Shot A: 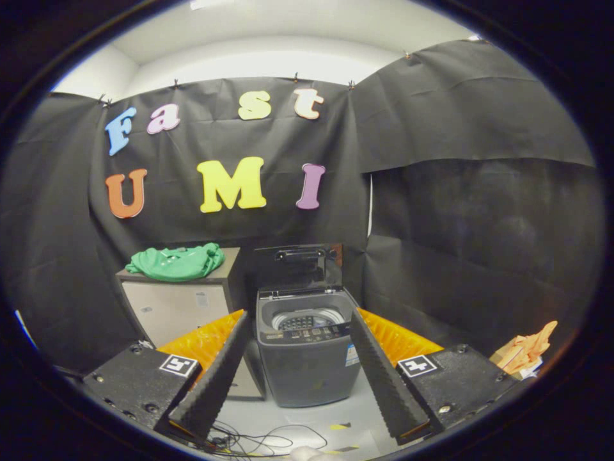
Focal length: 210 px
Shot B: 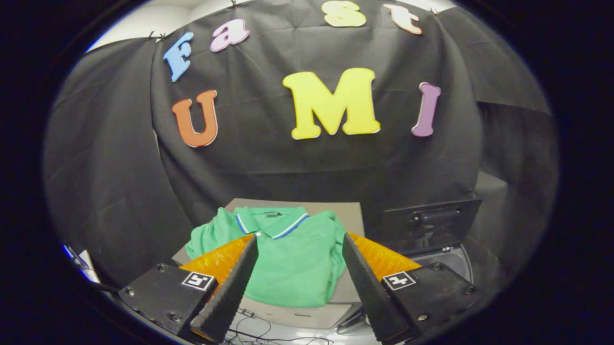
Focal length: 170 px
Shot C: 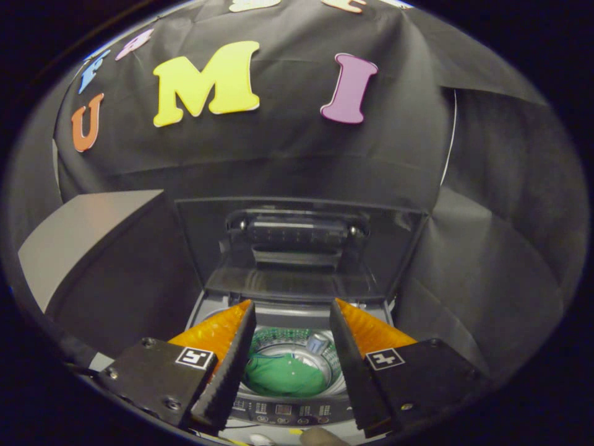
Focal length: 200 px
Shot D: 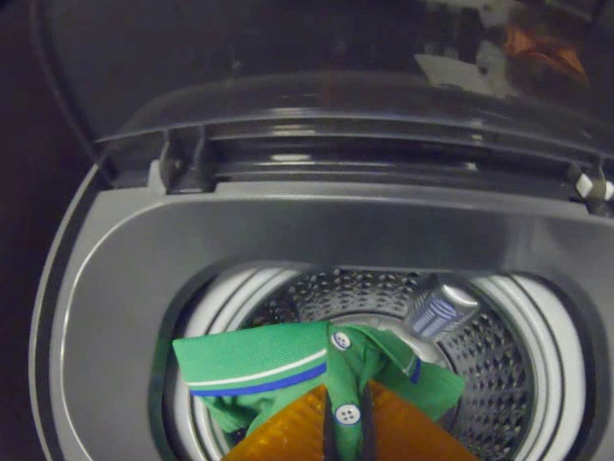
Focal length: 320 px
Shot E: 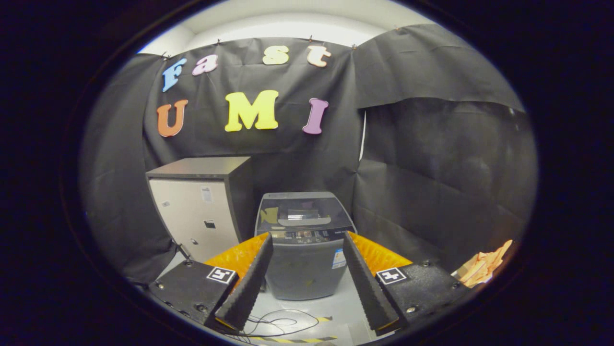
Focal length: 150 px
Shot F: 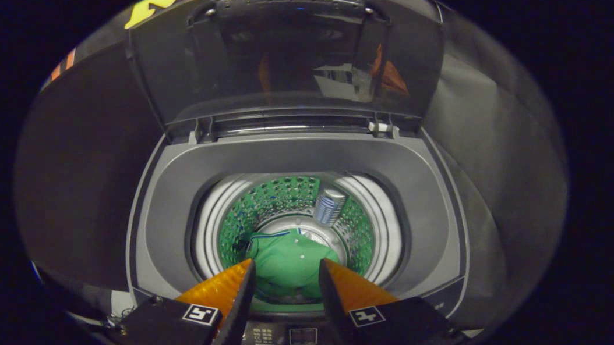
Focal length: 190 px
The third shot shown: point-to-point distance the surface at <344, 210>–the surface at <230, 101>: 49.8 cm.
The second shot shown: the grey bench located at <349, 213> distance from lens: 40.3 cm.
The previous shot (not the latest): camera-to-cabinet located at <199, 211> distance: 40.0 cm.
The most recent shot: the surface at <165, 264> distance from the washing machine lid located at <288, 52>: 28.9 cm.
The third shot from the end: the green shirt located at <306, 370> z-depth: 13.3 cm.
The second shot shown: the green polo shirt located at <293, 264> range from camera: 22.9 cm.
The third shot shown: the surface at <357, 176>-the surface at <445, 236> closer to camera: The surface at <445, 236>.
